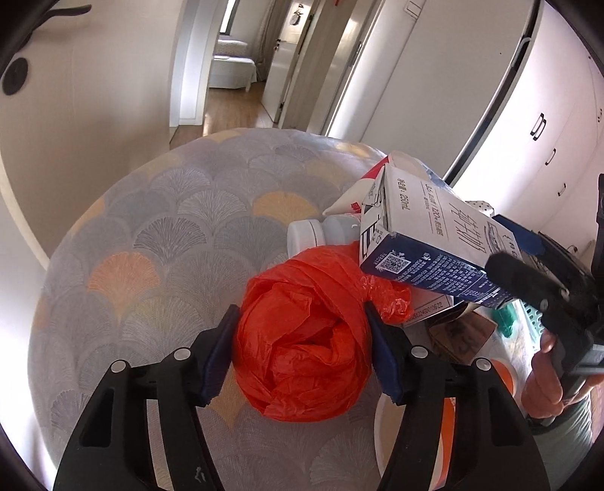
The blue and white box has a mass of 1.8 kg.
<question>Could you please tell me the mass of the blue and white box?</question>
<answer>The blue and white box has a mass of 1.8 kg.</answer>
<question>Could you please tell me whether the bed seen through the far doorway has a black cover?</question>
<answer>No, its cover is white.</answer>
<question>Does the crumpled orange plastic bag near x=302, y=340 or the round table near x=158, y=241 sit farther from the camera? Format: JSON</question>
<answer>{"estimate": "round table"}</answer>
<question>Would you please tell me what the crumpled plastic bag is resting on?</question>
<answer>The crumpled plastic bag is resting on the table with the scalloped pattern.</answer>
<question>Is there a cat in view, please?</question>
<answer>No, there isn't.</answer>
